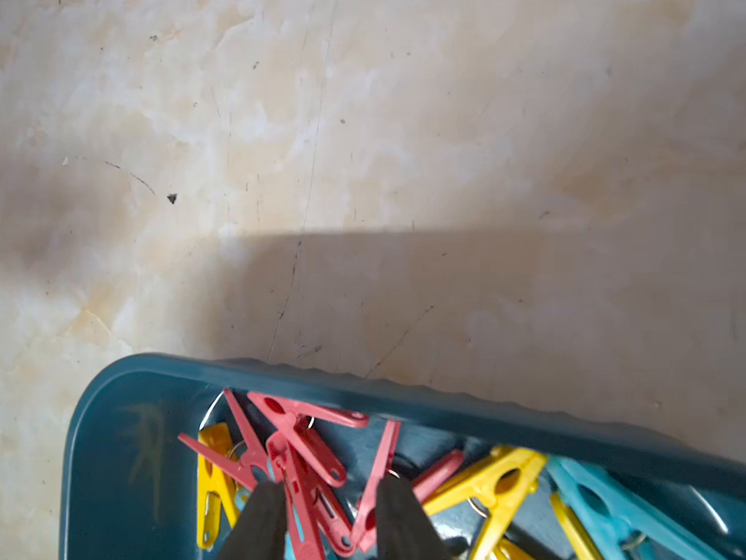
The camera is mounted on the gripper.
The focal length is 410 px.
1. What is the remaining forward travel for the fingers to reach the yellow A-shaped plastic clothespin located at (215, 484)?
About 7.2 cm
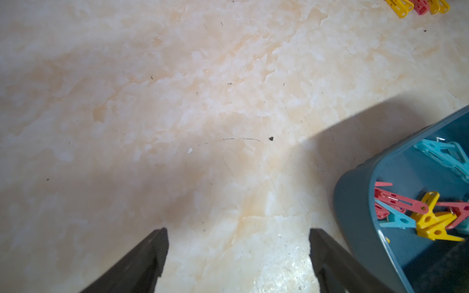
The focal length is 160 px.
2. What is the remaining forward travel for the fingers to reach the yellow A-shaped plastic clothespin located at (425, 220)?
About 7.6 cm
